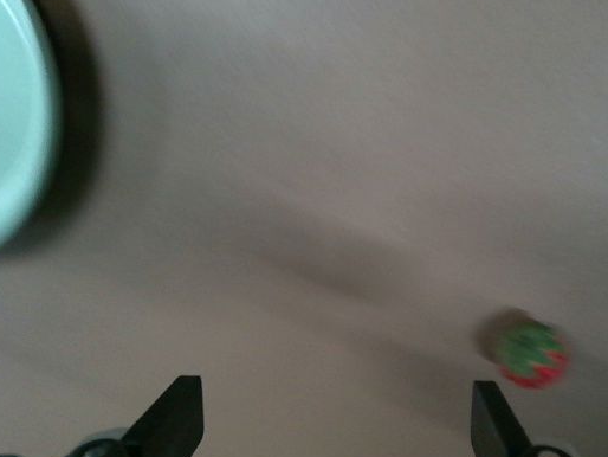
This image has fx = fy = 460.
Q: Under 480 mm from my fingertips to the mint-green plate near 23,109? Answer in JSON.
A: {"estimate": true}
